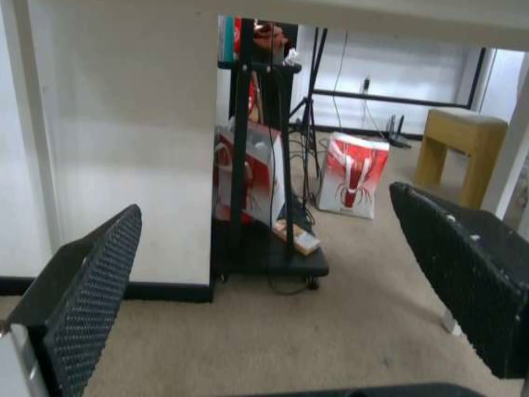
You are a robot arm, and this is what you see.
How much is the width of the bag at (355, 162)? A rough figure will do. Reply in plain English.
=> The bag at (355, 162) is roughly 27cm across.
